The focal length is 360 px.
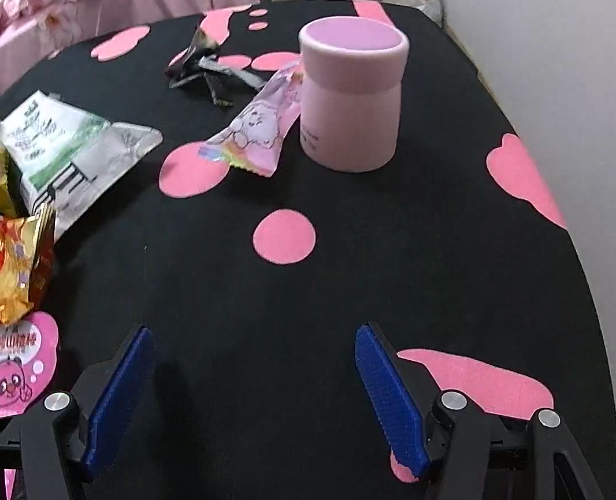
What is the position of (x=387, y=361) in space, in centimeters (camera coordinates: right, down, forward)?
(2.3, 3.1, 9.7)

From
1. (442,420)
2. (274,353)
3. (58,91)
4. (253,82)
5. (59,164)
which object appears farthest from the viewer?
(58,91)

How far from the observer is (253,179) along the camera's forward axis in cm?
17.6

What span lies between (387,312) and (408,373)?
1.73 inches

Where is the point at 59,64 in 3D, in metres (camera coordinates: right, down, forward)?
(-0.298, -0.231, 0.317)

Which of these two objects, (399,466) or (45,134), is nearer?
(399,466)

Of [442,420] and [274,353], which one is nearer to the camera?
[442,420]

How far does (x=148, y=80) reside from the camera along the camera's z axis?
252 millimetres

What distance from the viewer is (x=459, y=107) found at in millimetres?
213

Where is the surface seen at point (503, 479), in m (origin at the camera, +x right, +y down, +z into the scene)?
(0.073, 0.080, 0.094)

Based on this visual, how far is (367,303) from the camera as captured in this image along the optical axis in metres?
0.136

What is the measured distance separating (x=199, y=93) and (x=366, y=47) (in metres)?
0.147

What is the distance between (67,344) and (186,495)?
0.082 m

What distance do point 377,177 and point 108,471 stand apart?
0.175 meters

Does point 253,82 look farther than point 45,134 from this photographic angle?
Yes

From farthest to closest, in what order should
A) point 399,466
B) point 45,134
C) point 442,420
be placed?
1. point 45,134
2. point 399,466
3. point 442,420

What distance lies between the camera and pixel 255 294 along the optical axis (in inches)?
5.48

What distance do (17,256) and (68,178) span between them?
0.163ft

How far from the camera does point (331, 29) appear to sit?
0.140 metres

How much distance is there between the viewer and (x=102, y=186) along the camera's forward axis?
0.157 meters

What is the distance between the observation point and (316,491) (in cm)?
9.7

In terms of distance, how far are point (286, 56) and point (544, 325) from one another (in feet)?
0.838

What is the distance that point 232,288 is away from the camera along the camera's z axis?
14.0cm
